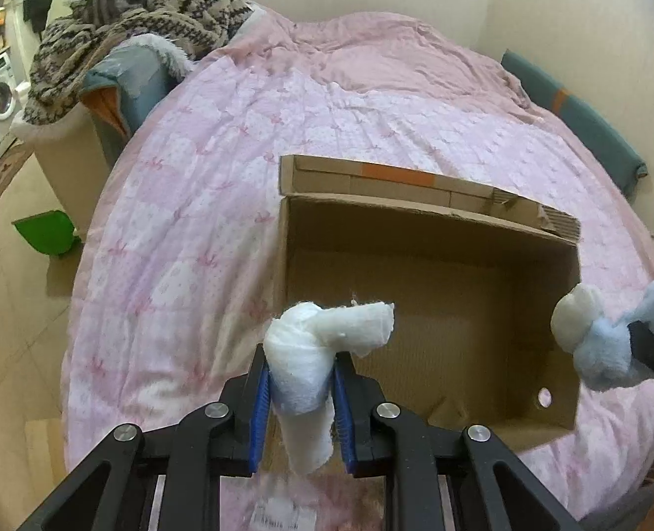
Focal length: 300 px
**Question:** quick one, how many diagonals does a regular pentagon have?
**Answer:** A regular pentagon has five diagonals.

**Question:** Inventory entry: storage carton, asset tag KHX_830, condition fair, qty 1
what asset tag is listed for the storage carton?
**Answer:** KHX_830

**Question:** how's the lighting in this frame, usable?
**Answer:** Yes, it's evenly lit indoors with no harsh shadows.

**Question:** is the camera less than 480 millimetres away from the pink quilt at <216, 213>
Reply YES or NO.
**Answer:** YES

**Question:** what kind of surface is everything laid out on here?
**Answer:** a bed with a pink patterned cover

**Question:** Which is closest to the camera between the point at <322, 337> and the point at <48, 233>?
**Answer:** point at <322, 337>

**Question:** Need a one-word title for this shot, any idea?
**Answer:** Packing

